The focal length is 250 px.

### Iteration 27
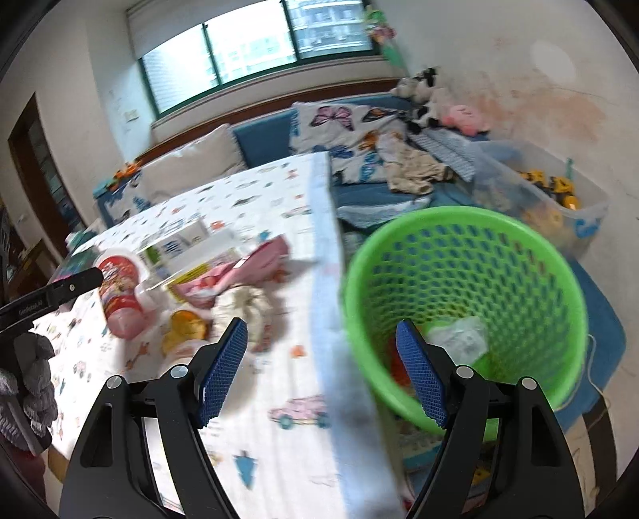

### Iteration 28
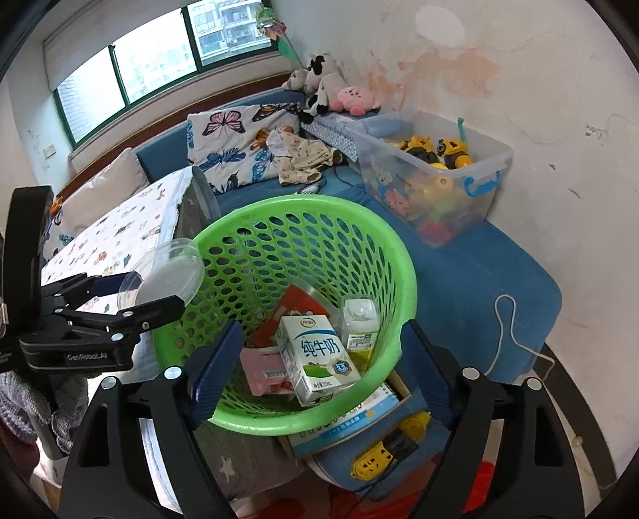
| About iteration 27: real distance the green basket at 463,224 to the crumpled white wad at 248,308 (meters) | 0.276 |
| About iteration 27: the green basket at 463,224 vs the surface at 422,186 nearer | green basket at 463,224 |
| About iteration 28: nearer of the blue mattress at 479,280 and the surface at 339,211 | surface at 339,211 |
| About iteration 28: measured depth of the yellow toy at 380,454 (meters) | 0.302 |
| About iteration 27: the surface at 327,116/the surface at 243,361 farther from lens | surface at 327,116 |
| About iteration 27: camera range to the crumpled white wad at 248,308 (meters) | 0.198 |
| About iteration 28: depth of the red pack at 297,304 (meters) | 0.332 |
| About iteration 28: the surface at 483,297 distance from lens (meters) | 0.471 |
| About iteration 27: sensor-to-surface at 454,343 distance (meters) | 0.335 |
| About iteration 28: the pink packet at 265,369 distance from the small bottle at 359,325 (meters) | 0.124 |
